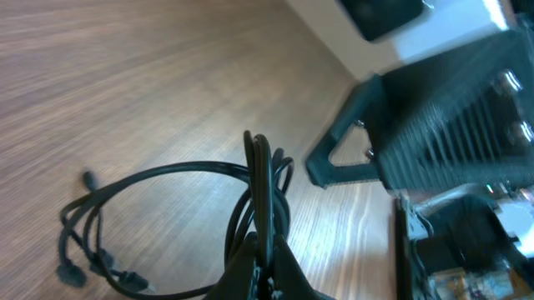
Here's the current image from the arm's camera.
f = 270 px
camera-to-small plug located at (69, 272) distance = 19.1 cm
object length the small plug located at (69, 272) = 2.1 cm
